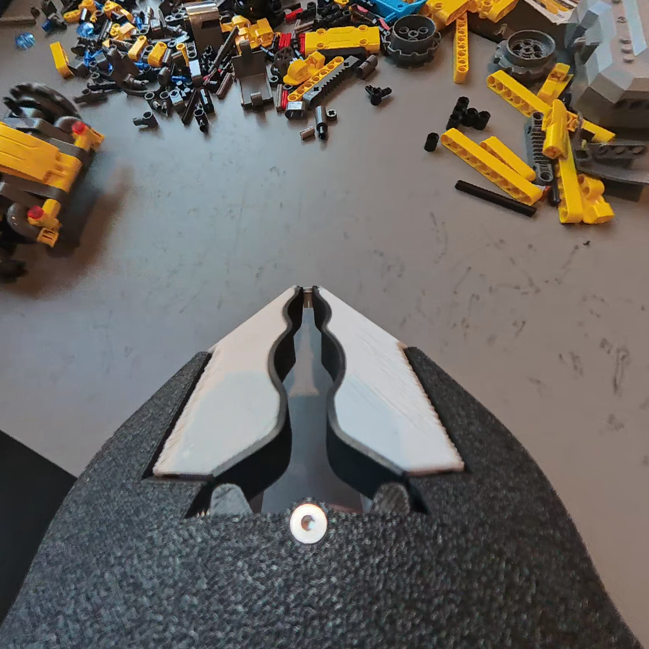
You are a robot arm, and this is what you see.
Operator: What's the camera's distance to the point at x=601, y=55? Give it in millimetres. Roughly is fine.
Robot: 187 mm
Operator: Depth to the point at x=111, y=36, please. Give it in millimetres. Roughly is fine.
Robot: 263 mm
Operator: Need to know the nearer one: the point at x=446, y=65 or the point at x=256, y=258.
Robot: the point at x=256, y=258
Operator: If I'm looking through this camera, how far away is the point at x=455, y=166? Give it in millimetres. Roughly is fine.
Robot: 205 mm
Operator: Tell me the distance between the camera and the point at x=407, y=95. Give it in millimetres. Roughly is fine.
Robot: 227 mm
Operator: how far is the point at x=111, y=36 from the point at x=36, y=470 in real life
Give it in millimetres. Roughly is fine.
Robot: 366 mm
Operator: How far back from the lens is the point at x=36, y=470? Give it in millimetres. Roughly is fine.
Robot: 235 mm
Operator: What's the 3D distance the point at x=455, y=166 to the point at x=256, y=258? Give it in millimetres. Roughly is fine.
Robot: 140 mm
